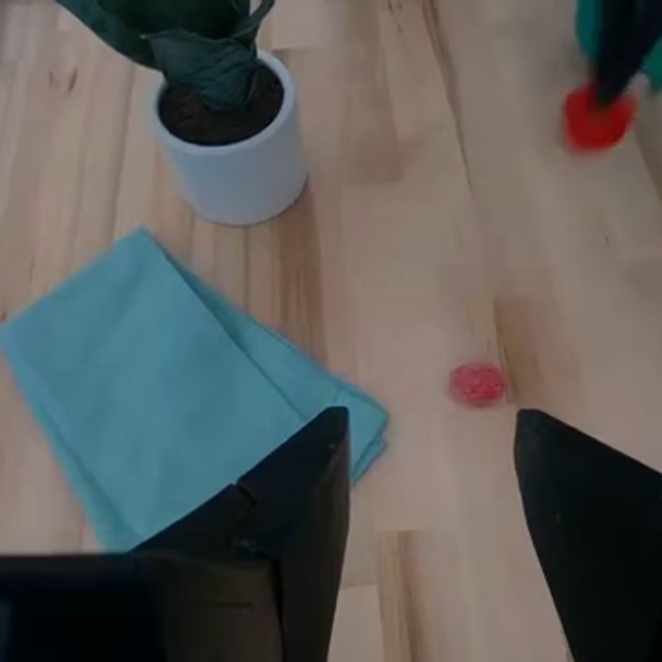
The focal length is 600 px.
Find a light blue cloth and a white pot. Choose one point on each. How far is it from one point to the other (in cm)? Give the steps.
Light blue cloth: at (168, 388), depth: about 35.4 cm
White pot: at (241, 177), depth: about 37.9 cm
Offset across the image: about 13.8 cm
Depth offset = 37.9 - 35.4 = 2.5 cm
Total distance = sqrt(offset across the image^2 + depth offset^2) = sqrt(13.8^2 + 2.5^2) = 14.0 cm
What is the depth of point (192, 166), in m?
0.369
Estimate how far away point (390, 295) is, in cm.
39.5
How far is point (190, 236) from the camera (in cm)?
41.8
